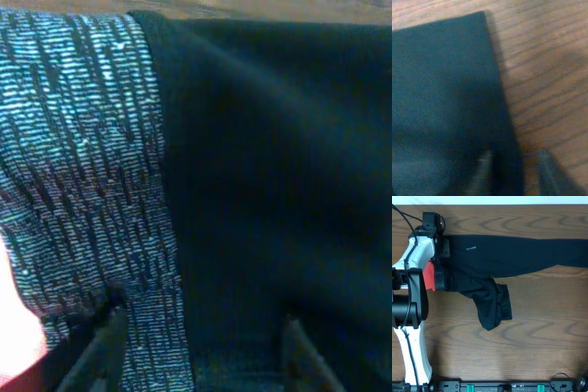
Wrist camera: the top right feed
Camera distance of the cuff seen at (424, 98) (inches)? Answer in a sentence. Relative to the camera, the cuff seen at (424, 98) sits at a depth of 4.5 inches.
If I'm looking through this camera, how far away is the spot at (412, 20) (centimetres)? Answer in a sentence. Along the camera's viewing axis, the spot at (412, 20) is 12.8 centimetres out.
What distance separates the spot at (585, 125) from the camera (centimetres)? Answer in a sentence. The distance from the camera to the spot at (585, 125) is 9.8 centimetres.
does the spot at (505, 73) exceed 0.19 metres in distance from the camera nope
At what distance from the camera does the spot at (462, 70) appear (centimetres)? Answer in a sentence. The spot at (462, 70) is at a depth of 11.4 centimetres.
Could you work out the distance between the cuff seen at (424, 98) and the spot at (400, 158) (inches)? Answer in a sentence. The segment joining the cuff seen at (424, 98) and the spot at (400, 158) has a length of 1.5 inches.
